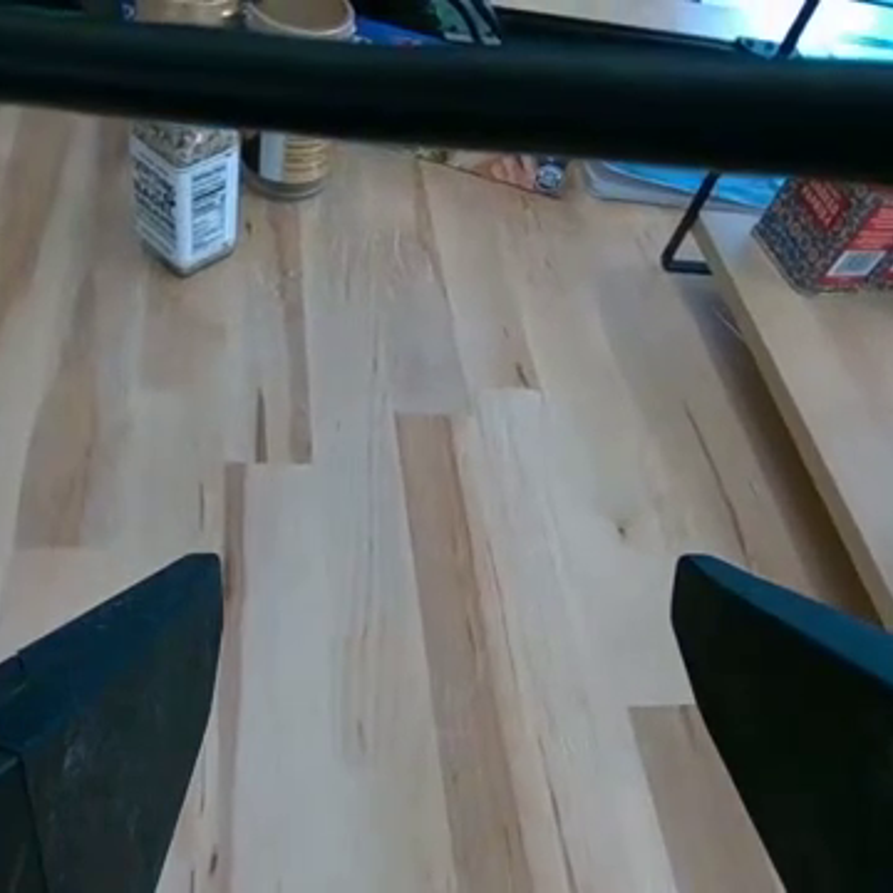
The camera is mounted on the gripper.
Horizontal alignment with the white-lidded spice jar near (x=281, y=159) requires moving which way, left or right?
a. left
b. right
Answer: a
Homework: in the wrist camera image, how far above or below the gripper axis is the white-lidded spice jar near (x=281, y=159)?
a. down 5.1 cm
b. up 5.1 cm
Answer: b
If the end effector should aim straight at the boxy red-lidded spice tin near (x=834, y=224), what in-plane move is needed?
a. left 24.5 cm, then up 1.8 cm
b. right 24.5 cm, then up 1.8 cm
Answer: b
what's the forward distance to the white-lidded spice jar near (x=281, y=159) from the fingertips along the gripper's pointing direction
a. 25.0 cm
b. 14.8 cm
c. 71.0 cm
d. 42.1 cm
Answer: d
How far from the camera would you say the boxy red-lidded spice tin near (x=834, y=224) is?
a. 44.7 cm
b. 125.3 cm
c. 74.9 cm
Answer: a
